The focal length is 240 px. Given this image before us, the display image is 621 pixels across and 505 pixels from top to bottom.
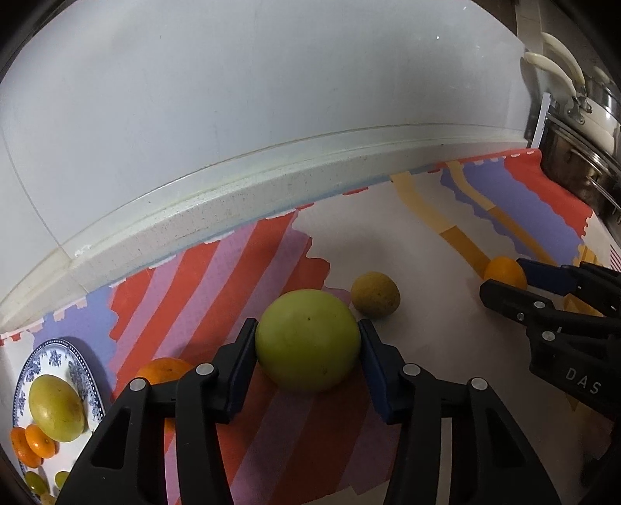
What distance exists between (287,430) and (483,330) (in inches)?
5.15

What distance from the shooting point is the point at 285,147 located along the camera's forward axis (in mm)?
170

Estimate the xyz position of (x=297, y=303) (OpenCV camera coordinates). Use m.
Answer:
(-0.004, 0.015, 0.092)

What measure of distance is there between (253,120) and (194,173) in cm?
5.8

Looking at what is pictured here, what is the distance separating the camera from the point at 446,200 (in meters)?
0.203

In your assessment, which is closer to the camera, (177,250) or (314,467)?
(314,467)

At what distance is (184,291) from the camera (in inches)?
6.12

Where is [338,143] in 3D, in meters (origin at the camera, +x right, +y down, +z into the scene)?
(0.026, -0.102, 0.181)

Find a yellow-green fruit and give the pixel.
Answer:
(56, 407)

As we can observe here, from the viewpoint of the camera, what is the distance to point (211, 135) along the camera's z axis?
13.9 centimetres

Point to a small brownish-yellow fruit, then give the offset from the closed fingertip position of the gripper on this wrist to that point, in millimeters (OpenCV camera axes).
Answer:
(375,293), offset (36, -19, -9)

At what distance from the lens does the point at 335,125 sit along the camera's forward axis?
17.2cm

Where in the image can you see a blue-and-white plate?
(82, 373)

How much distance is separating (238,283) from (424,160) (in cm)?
21.7

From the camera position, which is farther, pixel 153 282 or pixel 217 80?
pixel 153 282

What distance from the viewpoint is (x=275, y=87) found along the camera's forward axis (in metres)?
0.132

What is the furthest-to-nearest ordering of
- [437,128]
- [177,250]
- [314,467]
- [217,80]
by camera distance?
[437,128]
[177,250]
[217,80]
[314,467]

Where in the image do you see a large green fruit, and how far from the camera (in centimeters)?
(306, 341), 8.3 centimeters

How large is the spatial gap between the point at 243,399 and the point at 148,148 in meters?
0.162

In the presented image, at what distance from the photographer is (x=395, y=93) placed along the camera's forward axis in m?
0.164

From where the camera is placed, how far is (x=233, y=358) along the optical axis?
81 millimetres
